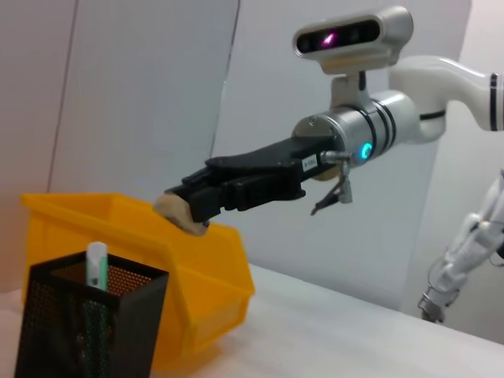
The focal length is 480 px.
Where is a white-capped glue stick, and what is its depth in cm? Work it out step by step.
Location: (97, 260)
Edges: (86, 266), (107, 266)
Size in pixels = 107 - 86 = 21 px
Actual size ~ 1.5 cm
Distance from the camera = focal length * actual size / size in pixels = 480 * 1.5 / 21 = 34.3 cm
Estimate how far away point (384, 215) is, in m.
0.833
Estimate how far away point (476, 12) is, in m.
2.322
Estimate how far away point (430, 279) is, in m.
1.941
